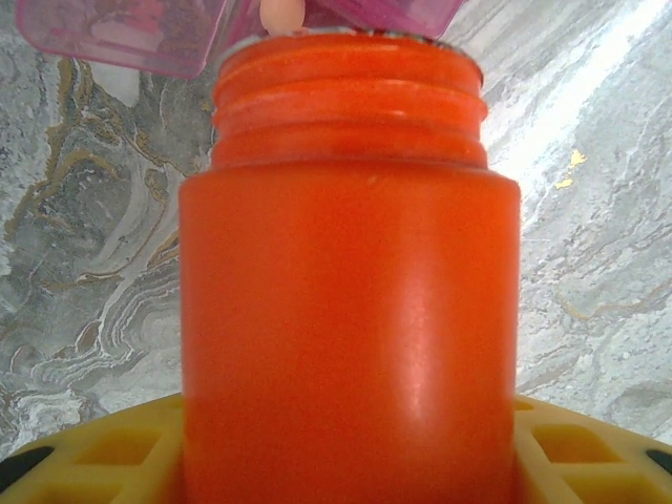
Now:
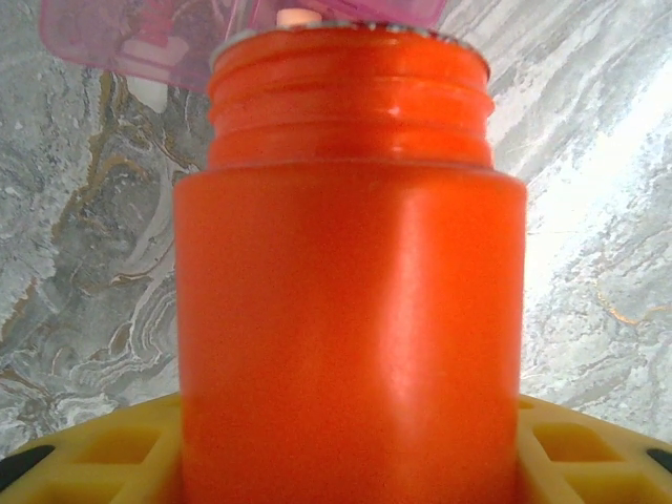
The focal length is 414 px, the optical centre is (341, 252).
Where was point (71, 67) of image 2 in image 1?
[23, 49]
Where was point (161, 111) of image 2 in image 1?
[132, 105]
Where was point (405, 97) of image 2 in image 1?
moved
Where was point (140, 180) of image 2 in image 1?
[108, 177]
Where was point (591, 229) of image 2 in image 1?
[558, 237]
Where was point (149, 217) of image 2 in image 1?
[119, 216]
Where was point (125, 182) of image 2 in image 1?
[91, 178]
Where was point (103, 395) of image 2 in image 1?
[69, 391]
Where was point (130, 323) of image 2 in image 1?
[99, 322]
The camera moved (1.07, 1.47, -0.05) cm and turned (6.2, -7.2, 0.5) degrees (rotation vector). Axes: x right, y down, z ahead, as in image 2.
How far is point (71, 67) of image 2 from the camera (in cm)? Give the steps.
Same point in image 1: (23, 49)
Lens distortion: small
With the camera's turn undone = (23, 49) rotated by (-6.2, 7.2, -0.5) degrees = (109, 118)
Parallax in y = 118 - 67 = 51 px
Pixels from centre = 118 - 252 = -134 px
Depth = (focal length · move down - pixels from centre · move ahead) / parallax = (414 · 1.47 - (-134) · (-0.05)) / 51 = (608.58 - 6.7) / 51 = 601.88 / 51 = 11.8 cm
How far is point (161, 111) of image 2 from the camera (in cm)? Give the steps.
Same point in image 1: (132, 105)
Lens distortion: small
With the camera's turn undone = (132, 105) rotated by (-6.2, 7.2, -0.5) degrees = (198, 161)
Parallax in y = 161 - 111 = 50 px
Pixels from centre = 161 - 252 = -91 px
Depth = (focal length · move down - pixels from centre · move ahead) / parallax = (414 · 1.47 - (-91) · (-0.05)) / 50 = (608.58 - 4.55) / 50 = 604.03 / 50 = 12.1 cm
